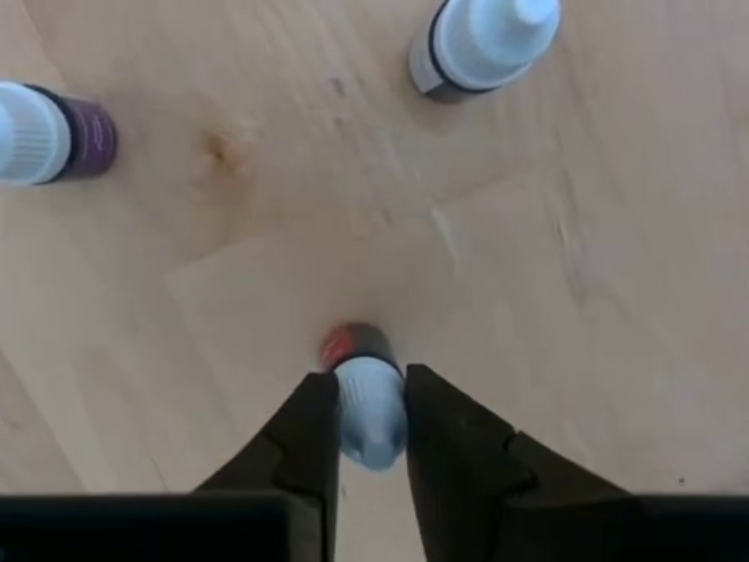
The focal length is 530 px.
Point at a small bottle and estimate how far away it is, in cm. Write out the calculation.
Position in the image: (20, 136)
Opposite edges: (7, 183), (23, 85)
Span in the image = √((23 - 7)² + (183 - 85)²) = 99 px
Physical span ≈ 1.7 cm
Depth = focal length × physical span / span in the image = 530 × 1.7 / 99 = 9.1 cm
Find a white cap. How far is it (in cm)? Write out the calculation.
Position in the image: (368, 377)
Opposite edges: (367, 357), (376, 470)
Span in the image = √((376 - 367)² + (470 - 357)²) = 113 px
Physical span ≈ 2.2 cm
Depth = focal length × physical span / span in the image = 530 × 2.2 / 113 = 10.3 cm
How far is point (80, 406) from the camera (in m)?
0.138
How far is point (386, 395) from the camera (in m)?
0.097
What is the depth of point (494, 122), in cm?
12.1
